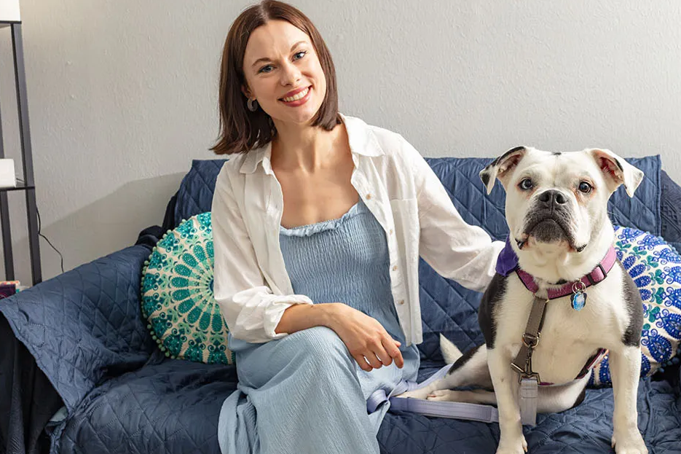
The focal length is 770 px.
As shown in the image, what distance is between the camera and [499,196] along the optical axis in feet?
6.78

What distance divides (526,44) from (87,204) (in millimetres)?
1510

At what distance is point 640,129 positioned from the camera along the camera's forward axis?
86.7 inches

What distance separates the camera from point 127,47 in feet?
8.25

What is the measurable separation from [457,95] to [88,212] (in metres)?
1.29

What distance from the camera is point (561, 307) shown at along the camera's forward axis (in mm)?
1392

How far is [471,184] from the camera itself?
6.86 feet

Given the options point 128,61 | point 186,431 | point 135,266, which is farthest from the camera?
point 128,61

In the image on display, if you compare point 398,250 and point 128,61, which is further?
point 128,61

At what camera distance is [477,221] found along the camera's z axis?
2062mm

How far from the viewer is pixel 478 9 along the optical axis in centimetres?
226

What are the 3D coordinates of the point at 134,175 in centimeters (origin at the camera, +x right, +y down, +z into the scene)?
(-68, -17, 257)

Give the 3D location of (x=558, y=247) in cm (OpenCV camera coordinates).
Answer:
(37, 3, 130)

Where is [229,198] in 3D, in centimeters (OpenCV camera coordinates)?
(-25, -6, 176)

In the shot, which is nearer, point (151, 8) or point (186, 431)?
point (186, 431)

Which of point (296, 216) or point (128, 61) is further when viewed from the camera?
point (128, 61)

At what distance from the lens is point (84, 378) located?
5.70ft

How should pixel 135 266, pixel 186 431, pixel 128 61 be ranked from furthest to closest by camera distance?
pixel 128 61 → pixel 135 266 → pixel 186 431

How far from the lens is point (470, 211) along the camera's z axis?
207cm

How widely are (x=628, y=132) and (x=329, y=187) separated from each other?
3.26ft

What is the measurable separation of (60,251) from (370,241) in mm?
1420

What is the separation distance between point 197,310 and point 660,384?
1.14 meters

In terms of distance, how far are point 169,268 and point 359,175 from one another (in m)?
0.65
